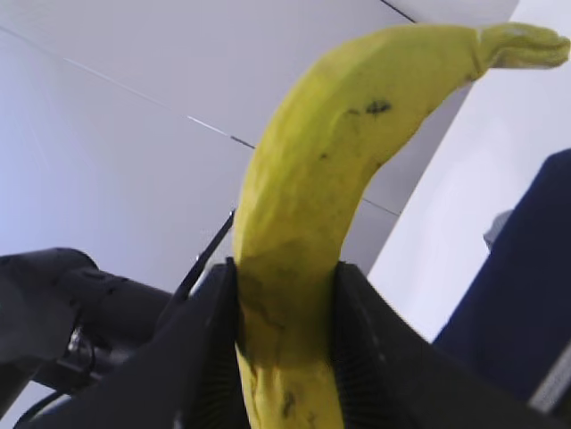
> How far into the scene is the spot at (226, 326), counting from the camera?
~9.2 centimetres
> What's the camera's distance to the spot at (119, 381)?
~6.7 centimetres
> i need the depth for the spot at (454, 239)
~52.0 centimetres
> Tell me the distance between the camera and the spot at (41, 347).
~27.6 centimetres
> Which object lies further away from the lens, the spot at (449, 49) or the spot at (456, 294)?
the spot at (456, 294)
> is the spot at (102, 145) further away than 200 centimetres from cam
no
